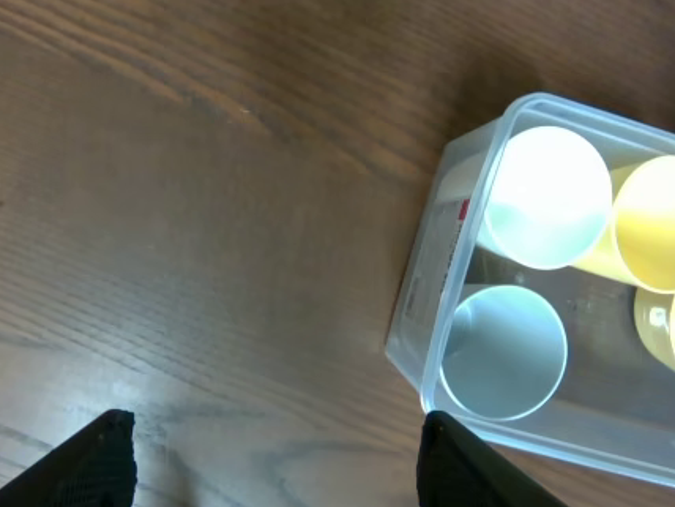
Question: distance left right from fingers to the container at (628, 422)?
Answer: right: 280 millimeters

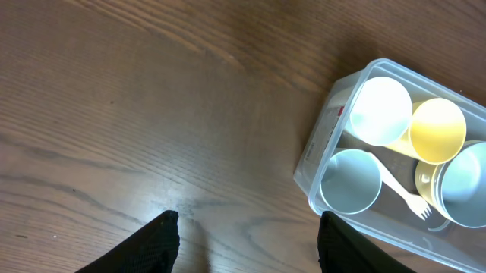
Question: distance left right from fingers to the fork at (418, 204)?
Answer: right: 275 millimeters

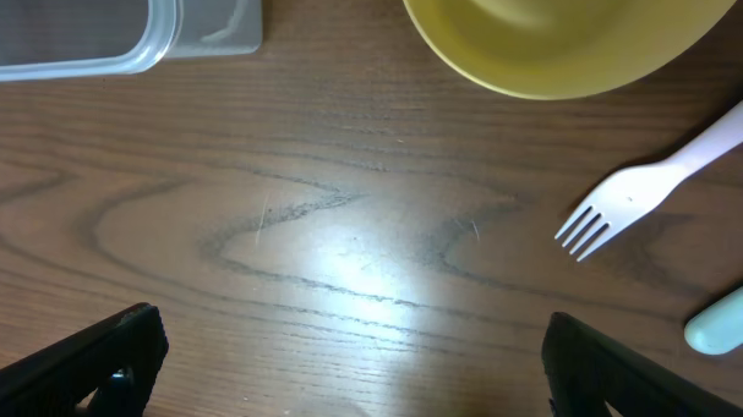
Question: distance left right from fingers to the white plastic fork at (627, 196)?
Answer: right: 134 millimeters

